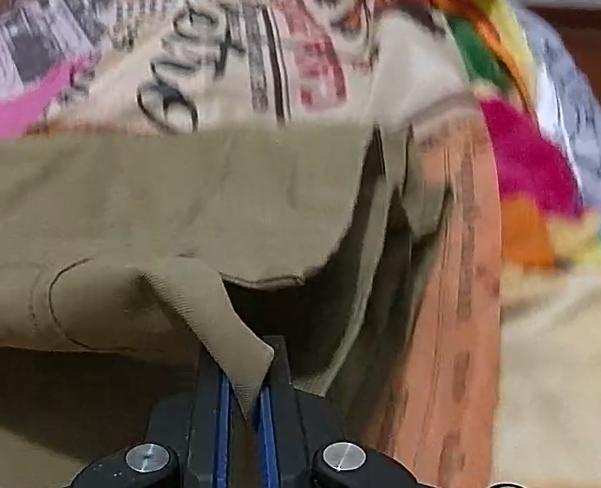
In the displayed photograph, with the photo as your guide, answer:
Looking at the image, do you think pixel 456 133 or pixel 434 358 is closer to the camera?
pixel 434 358

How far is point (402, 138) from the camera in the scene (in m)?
0.36

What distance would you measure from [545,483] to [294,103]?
1.070 ft

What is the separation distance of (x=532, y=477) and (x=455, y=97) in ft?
0.90

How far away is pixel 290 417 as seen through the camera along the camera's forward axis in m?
0.09

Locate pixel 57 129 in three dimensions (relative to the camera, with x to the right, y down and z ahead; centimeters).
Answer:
(-20.4, -9.7, 41.3)

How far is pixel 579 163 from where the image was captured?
357 mm

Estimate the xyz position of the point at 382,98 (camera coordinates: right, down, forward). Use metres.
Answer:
(0.064, -0.109, 0.393)

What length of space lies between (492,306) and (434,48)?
24.1 cm

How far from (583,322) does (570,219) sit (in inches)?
3.32

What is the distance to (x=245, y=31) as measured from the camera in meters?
0.46

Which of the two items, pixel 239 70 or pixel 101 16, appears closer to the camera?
pixel 239 70

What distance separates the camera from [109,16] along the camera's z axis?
66.8cm

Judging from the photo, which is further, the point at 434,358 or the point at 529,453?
the point at 434,358

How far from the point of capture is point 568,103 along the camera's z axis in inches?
15.87

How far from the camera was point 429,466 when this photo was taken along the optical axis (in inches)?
8.25

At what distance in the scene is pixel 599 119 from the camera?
0.40 m

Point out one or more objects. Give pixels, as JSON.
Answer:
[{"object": "pants", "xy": [94, 237]}]
